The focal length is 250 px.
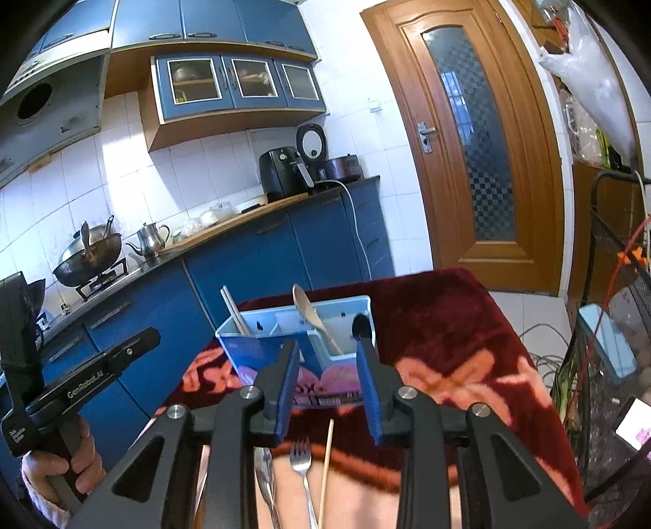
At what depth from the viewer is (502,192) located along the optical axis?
1.03 metres

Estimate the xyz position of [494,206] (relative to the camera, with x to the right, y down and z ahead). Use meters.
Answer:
(0.925, -0.414, 1.096)

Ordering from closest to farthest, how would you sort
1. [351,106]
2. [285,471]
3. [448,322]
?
[285,471] → [448,322] → [351,106]

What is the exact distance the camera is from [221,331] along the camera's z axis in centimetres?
30.4

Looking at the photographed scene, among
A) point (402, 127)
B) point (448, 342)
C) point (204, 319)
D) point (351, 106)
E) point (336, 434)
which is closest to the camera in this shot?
point (336, 434)

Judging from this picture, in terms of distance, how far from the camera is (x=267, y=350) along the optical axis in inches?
10.22

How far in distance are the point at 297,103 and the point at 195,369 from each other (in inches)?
57.60

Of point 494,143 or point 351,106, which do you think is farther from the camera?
point 351,106

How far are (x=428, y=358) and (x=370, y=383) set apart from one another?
262 mm

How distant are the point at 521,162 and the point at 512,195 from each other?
0.658 feet

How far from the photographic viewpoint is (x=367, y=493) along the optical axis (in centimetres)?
16.6

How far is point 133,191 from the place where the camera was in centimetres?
86.9

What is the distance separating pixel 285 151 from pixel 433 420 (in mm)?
1338

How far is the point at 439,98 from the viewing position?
0.96m

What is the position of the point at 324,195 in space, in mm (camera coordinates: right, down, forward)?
(-6, -414, 1136)

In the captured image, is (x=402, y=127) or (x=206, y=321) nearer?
(x=206, y=321)

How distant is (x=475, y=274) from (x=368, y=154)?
100.0 cm

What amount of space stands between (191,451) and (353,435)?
221 millimetres

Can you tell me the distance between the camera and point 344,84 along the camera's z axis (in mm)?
1233

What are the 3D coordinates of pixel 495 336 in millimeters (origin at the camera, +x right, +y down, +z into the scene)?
(239, 76, 289)

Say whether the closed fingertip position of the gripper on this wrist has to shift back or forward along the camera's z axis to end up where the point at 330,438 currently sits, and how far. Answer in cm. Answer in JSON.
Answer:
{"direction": "forward", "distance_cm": 10.6}

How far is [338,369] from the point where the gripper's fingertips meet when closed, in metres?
0.14

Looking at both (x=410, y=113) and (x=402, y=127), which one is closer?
(x=410, y=113)

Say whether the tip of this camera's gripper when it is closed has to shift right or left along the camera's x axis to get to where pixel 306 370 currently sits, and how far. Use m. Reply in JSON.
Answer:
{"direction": "left", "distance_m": 0.022}

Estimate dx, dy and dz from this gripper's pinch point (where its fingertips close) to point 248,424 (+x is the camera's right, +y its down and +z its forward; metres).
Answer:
(-0.025, 0.008, -0.063)

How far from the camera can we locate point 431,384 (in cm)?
28.5

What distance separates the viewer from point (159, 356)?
62.0cm
